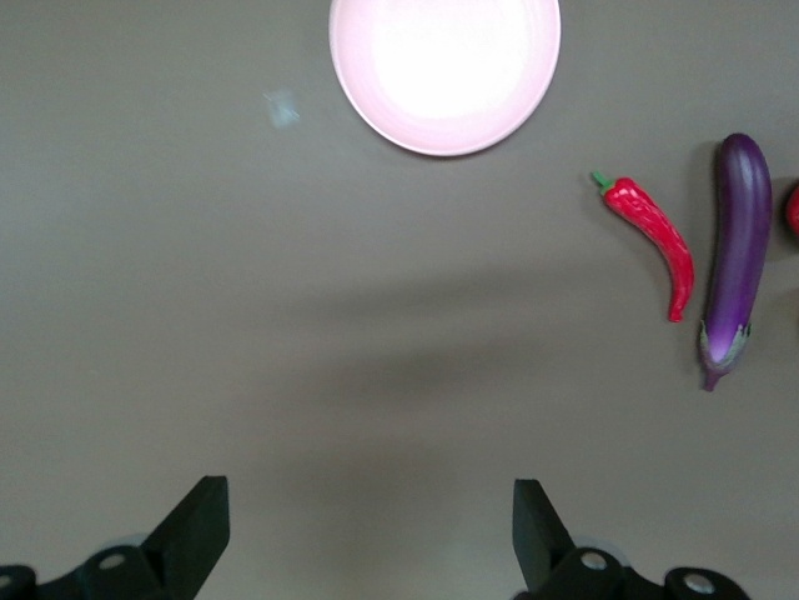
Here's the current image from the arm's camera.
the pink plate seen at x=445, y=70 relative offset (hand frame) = right by 48mm, then up by 251mm, then forward by 297mm
